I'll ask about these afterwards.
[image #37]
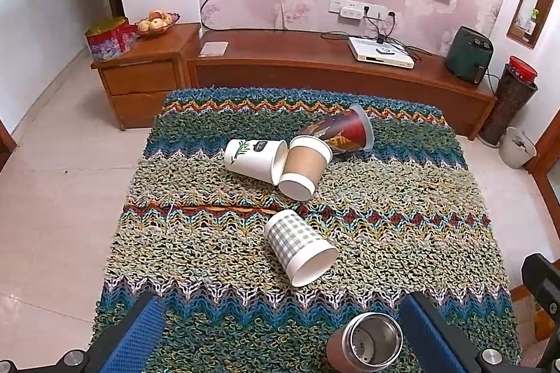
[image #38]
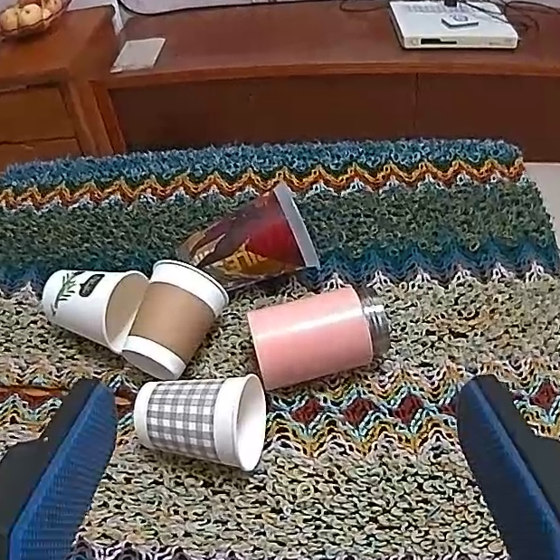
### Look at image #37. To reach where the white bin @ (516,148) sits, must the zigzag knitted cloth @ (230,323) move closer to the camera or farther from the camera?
Farther.

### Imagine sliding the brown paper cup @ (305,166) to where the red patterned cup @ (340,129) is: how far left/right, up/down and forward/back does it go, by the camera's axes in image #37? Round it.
0.06 metres right, 0.07 metres up and 0.04 metres forward.

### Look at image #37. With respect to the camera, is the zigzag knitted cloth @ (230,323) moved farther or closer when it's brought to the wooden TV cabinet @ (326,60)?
Farther.

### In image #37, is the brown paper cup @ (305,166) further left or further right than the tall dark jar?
Left.

